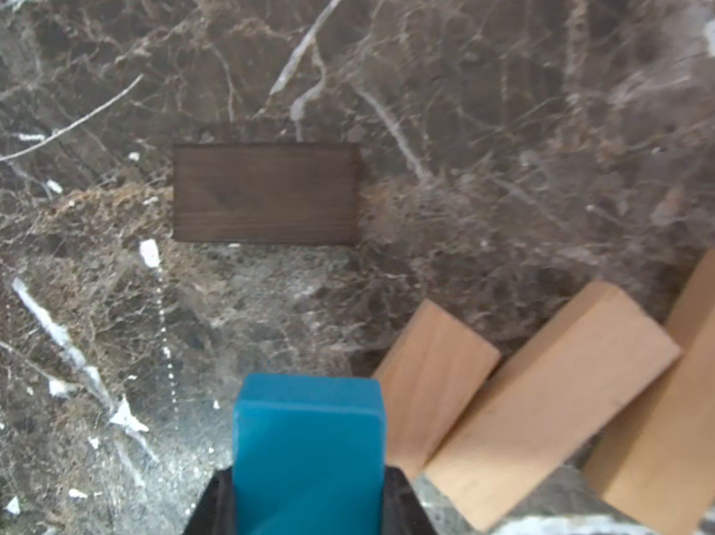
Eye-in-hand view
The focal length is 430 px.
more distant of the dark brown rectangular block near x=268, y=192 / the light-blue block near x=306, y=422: The dark brown rectangular block
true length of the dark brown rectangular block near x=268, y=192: 2.3 inches
